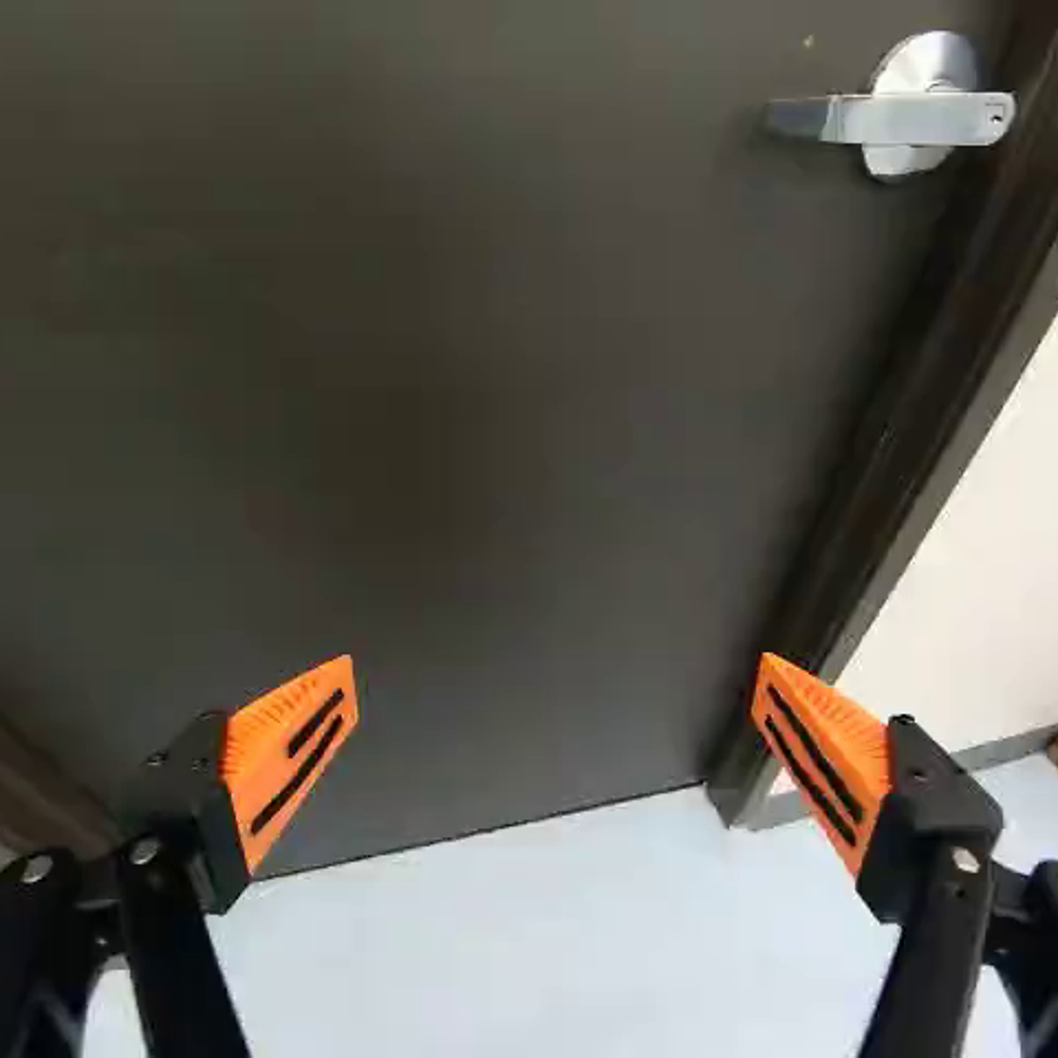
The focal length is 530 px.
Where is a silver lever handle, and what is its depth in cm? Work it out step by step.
Position in the image: (920, 120)
Edges: (767, 113), (1010, 119)
Apparent size = sqrt((1010 - 767)^2 + (119 - 113)^2) = 243 px
Physical size ≈ 14.3 cm
Depth = focal length * physical size / apparent size = 530 * 14.3 / 243 = 31.2 cm
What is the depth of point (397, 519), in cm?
49.7
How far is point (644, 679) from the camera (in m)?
0.740
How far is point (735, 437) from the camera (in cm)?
50.0
